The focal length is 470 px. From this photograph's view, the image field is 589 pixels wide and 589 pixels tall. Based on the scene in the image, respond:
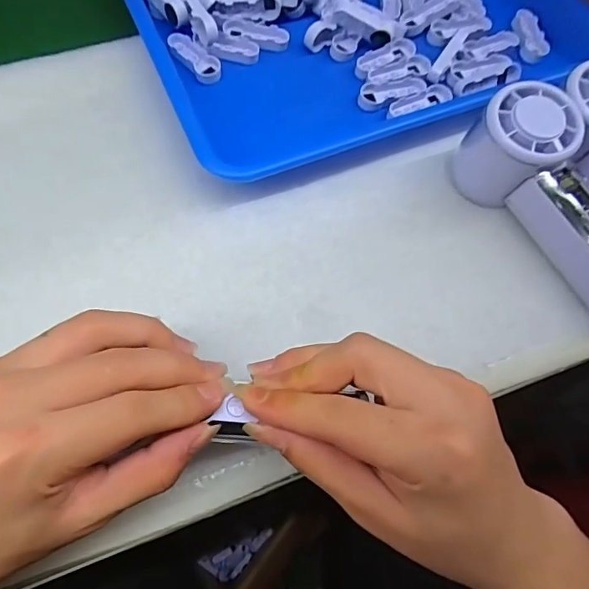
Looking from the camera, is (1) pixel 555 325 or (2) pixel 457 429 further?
(1) pixel 555 325

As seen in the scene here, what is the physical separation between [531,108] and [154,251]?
9.76 inches

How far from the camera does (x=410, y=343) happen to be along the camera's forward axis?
300mm

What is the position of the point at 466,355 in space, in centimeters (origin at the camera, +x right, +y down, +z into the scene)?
(10.2, 3.9, 29.7)

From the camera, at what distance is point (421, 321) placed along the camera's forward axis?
0.308m

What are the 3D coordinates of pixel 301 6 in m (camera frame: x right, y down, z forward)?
(0.002, -0.226, 0.383)

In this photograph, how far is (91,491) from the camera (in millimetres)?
177

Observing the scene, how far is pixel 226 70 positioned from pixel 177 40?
1.74 inches

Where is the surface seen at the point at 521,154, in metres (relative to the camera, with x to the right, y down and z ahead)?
(0.131, -0.082, 0.299)

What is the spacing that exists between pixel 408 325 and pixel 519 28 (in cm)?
28.2

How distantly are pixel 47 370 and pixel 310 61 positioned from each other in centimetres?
31.4

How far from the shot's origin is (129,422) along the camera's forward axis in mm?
169

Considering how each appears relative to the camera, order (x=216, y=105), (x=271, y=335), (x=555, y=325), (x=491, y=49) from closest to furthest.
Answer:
(x=271, y=335), (x=555, y=325), (x=216, y=105), (x=491, y=49)

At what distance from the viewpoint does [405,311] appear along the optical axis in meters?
0.309

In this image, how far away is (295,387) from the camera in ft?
0.689

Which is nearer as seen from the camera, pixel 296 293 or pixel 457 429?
pixel 457 429

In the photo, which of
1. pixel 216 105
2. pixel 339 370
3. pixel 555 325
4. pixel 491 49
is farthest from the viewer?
pixel 491 49

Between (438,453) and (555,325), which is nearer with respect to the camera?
(438,453)

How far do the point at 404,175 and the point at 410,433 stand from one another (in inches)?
8.66

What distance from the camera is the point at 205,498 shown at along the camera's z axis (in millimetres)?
241

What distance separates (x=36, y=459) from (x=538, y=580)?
0.695ft

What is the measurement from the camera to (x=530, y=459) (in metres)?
0.549

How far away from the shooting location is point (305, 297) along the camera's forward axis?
0.296 metres
